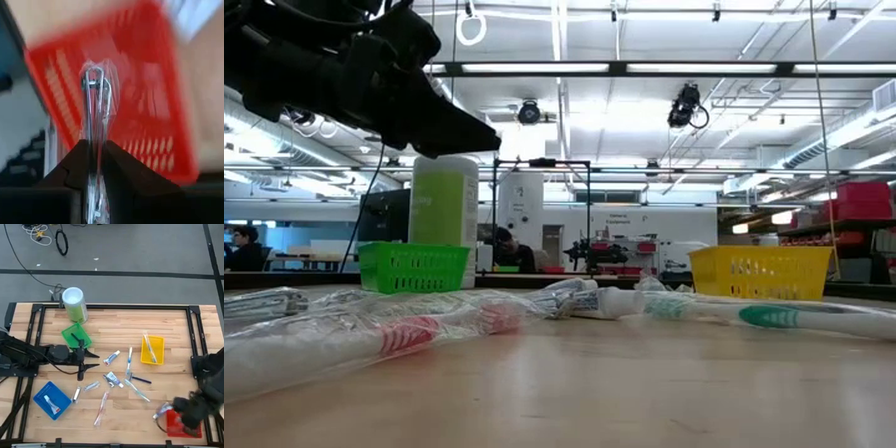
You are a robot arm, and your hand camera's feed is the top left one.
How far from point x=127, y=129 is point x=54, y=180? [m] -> About 0.172 metres.
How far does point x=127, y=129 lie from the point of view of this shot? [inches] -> The camera is 9.0 inches from point x=127, y=129.
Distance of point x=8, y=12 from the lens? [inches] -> 8.0 inches.
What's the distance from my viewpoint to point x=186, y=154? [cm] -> The depth is 18.4 centimetres.
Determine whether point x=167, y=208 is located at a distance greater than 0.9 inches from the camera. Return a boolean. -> true
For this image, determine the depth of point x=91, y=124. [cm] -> The camera is 10.9 centimetres from point x=91, y=124.
